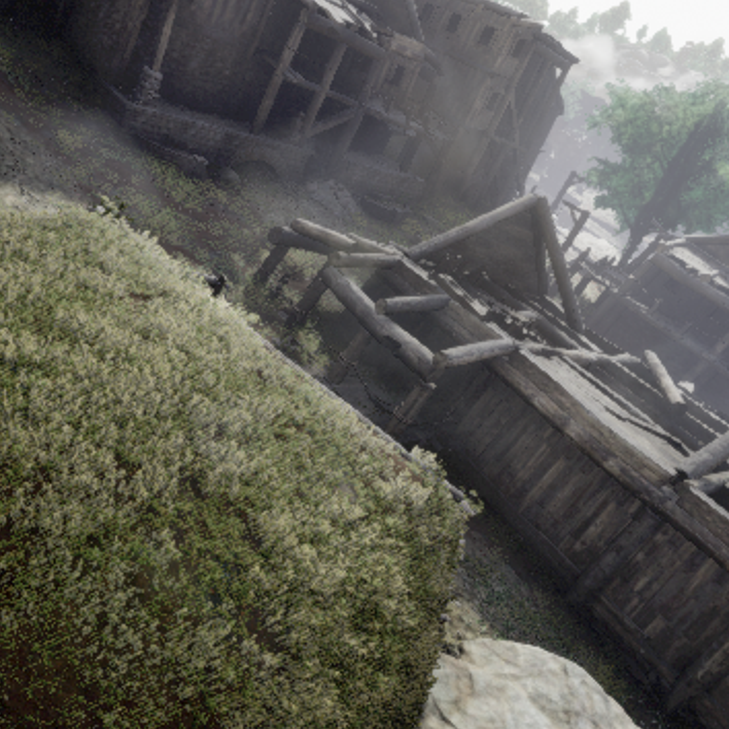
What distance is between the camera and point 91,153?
65.3 feet

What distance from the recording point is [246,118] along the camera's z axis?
27290 mm

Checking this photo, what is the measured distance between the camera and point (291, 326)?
1847 centimetres

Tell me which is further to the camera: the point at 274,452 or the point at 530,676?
the point at 530,676

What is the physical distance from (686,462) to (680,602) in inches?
111

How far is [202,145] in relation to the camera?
23.7m

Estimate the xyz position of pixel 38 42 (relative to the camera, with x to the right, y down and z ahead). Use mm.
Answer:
(-12329, -12172, 23182)

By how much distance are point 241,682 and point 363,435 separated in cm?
445

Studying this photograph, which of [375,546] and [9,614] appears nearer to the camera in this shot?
[9,614]

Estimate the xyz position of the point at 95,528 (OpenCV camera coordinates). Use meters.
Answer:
(-2.62, 1.57, 6.22)

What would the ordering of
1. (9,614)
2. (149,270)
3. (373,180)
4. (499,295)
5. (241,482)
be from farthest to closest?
(373,180) → (499,295) → (149,270) → (241,482) → (9,614)

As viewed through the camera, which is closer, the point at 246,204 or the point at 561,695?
the point at 561,695

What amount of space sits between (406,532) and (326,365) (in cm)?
927

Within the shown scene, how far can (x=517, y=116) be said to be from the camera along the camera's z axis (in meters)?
38.3

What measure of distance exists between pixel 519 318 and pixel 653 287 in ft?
53.8

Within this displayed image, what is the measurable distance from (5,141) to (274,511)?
15707 mm

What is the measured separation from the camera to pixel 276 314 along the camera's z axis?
18832mm

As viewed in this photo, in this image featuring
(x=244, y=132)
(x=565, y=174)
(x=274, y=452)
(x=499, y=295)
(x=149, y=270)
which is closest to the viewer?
(x=274, y=452)

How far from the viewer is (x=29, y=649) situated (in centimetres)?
534

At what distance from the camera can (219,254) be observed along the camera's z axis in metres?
20.0

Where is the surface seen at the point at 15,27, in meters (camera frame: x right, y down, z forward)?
(-13.14, -12.67, 23.00)

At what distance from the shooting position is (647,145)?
4093 cm

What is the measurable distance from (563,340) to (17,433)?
17.4 meters
